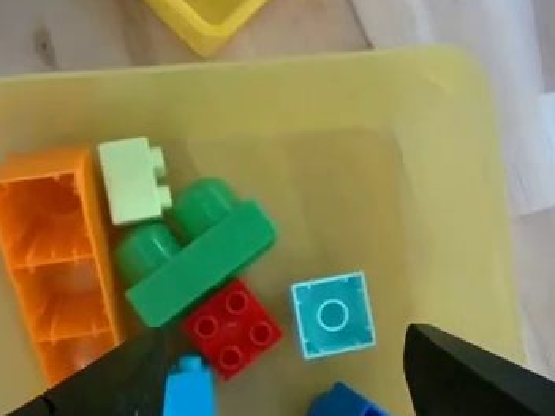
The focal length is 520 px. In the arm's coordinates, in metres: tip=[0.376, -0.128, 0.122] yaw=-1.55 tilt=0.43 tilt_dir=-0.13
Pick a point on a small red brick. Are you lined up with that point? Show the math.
Small red brick: pixel (231, 325)
Going straight down, the gripper lands at: (256, 331)
Error right in the picture: about -0.011 m
Error up in the picture: about 0.003 m
Picture right, in the arm's axes = (cos(yaw), sin(yaw)) = (cos(-1.55), sin(-1.55)) = (0.021, -1.000)
Picture up, in the arm's axes = (-sin(yaw), cos(yaw)) = (1.000, 0.021)
Move = error right * picture right + error up * picture up = -0.011 * (0.021, -1.000) + 0.003 * (1.000, 0.021) = (0.003, 0.011) m
New position = tip + move = (0.376, -0.128) + (0.003, 0.011) = (0.379, -0.117) m
Distance to move = sqrt(0.003^2 + 0.011^2) = 0.011 m
Lined up (within 0.02 m)? 0.011 < 0.02, so yes
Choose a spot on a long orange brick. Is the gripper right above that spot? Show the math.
Long orange brick: pixel (41, 257)
Going straight down, the gripper lands at: (256, 331)
Error right in the picture: about -0.079 m
Error up in the picture: about 0.028 m
Picture right, in the arm's axes = (cos(yaw), sin(yaw)) = (cos(-1.55), sin(-1.55)) = (0.021, -1.000)
Picture up, in the arm's axes = (-sin(yaw), cos(yaw)) = (1.000, 0.021)
Move = error right * picture right + error up * picture up = -0.079 * (0.021, -1.000) + 0.028 * (1.000, 0.021) = (0.026, 0.080) m
New position = tip + move = (0.376, -0.128) + (0.026, 0.080) = (0.402, -0.048) m
Distance to move = sqrt(0.026^2 + 0.080^2) = 0.084 m
Lined up (within 0.02 m)? 0.084 >= 0.02, so no
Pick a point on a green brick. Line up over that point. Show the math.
Green brick: pixel (200, 258)
Going straight down, the gripper lands at: (256, 331)
Error right in the picture: about -0.023 m
Error up in the picture: about 0.029 m
Picture right, in the arm's axes = (cos(yaw), sin(yaw)) = (cos(-1.55), sin(-1.55)) = (0.021, -1.000)
Picture up, in the arm's axes = (-sin(yaw), cos(yaw)) = (1.000, 0.021)
Move = error right * picture right + error up * picture up = -0.023 * (0.021, -1.000) + 0.029 * (1.000, 0.021) = (0.029, 0.024) m
New position = tip + move = (0.376, -0.128) + (0.029, 0.024) = (0.405, -0.104) m
Distance to move = sqrt(0.029^2 + 0.024^2) = 0.038 m
Lined up before moving (within 0.02 m)? 0.038 >= 0.02, so no
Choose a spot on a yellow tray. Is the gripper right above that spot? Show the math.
Yellow tray: pixel (460, 81)
Going straight down, the gripper lands at: (256, 331)
Error right in the picture: about 0.074 m
Error up in the picture: about 0.096 m
Picture right, in the arm's axes = (cos(yaw), sin(yaw)) = (cos(-1.55), sin(-1.55)) = (0.021, -1.000)
Picture up, in the arm's axes = (-sin(yaw), cos(yaw)) = (1.000, 0.021)
Move = error right * picture right + error up * picture up = 0.074 * (0.021, -1.000) + 0.096 * (1.000, 0.021) = (0.098, -0.072) m
New position = tip + move = (0.376, -0.128) + (0.098, -0.072) = (0.474, -0.200) m
Distance to move = sqrt(0.098^2 + (-0.072)^2) = 0.122 m
Lined up (within 0.02 m)? 0.122 >= 0.02, so no
